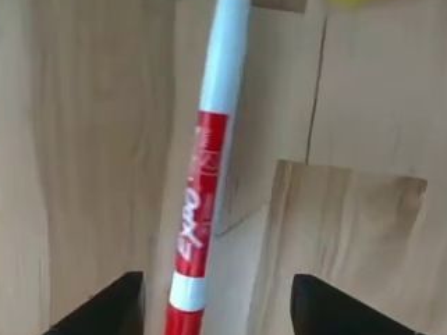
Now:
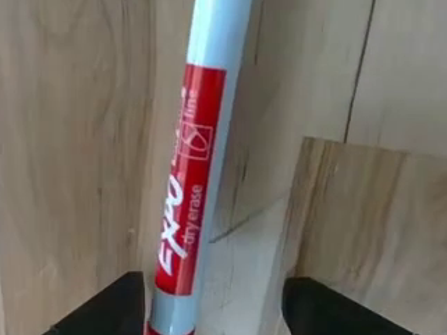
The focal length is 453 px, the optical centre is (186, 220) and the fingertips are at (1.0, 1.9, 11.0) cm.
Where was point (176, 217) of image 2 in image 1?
[194, 217]
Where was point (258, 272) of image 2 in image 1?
[249, 261]
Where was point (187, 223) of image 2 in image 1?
[202, 221]
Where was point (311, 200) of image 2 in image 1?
[285, 206]
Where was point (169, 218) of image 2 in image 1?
[187, 219]
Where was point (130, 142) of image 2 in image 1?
[154, 167]
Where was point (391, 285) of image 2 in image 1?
[347, 271]
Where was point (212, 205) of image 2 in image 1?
[219, 207]
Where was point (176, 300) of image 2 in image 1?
[191, 281]
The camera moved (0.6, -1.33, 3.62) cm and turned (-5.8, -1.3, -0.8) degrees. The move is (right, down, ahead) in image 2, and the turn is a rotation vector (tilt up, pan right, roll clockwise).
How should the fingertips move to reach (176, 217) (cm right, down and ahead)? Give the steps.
Same point in image 1: (194, 217)
Lens distortion: small
Corrected for the turn = (194, 217) rotated by (5.8, 1.3, 0.8) degrees = (205, 171)
Parallax in y = 171 − 217 = -46 px
Pixels from centre = 171 − 220 = -49 px
Depth = (focal length × move down − pixels from centre × move ahead) ÷ parallax = (453 × (-1.33) − (-49) × 3.62) ÷ (-46) = (-602.49 − (-177.38)) ÷ (-46) = -425.11 ÷ (-46) = 9.2 cm
Right of the camera = (x − centre x) × depth ÷ focal length = (176 − 186) × 9.2 ÷ 453 = -0.2 cm
Down from the camera = (y − centre y) × depth ÷ focal length = (217 − 220) × 9.2 ÷ 453 = -0.1 cm
Offset = (right, down, depth) − fingertips = (-0.2, -0.1, 9.2) − (1.0, 1.9, 11.0) = (-1.2, -2.0, -1.8) cm
If I closed now, would that point be between the fingertips? no
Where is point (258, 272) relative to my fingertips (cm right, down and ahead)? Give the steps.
Same point in image 1: (249, 261)
Lens distortion: small
Corrected for the turn = (249, 261) rotated by (5.8, 1.3, 0.8) degrees = (259, 216)
Parallax in y = 216 − 272 = -56 px
Pixels from centre = 216 − 220 = -4 px
Depth = (focal length × move down − pixels from centre × move ahead) ÷ parallax = (453 × (-1.33) − (-4) × 3.62) ÷ (-56) = (-602.49 − (-14.48)) ÷ (-56) = -588.01 ÷ (-56) = 10.5 cm
Right of the camera = (x − centre x) × depth ÷ focal length = (258 − 186) × 10.5 ÷ 453 = 1.7 cm
Down from the camera = (y − centre y) × depth ÷ focal length = (272 − 220) × 10.5 ÷ 453 = 1.2 cm
Offset = (right, down, depth) − fingertips = (1.7, 1.2, 10.5) − (1.0, 1.9, 11.0) = (0.7, -0.7, -0.5) cm
If I closed now, would that point be between the fingertips? yes
